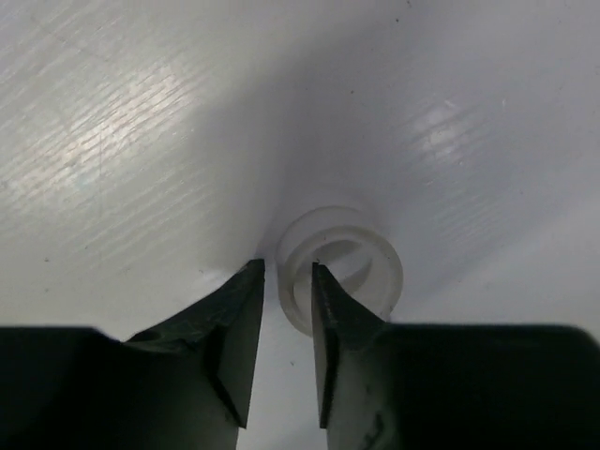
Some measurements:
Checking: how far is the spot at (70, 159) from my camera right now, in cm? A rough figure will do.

12 cm

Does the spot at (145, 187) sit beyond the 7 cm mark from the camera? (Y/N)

Y

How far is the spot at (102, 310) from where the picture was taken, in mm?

146 mm

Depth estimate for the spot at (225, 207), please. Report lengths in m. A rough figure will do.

0.14 m

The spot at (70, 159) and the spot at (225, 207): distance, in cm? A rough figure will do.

5 cm

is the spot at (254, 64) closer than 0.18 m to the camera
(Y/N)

Y

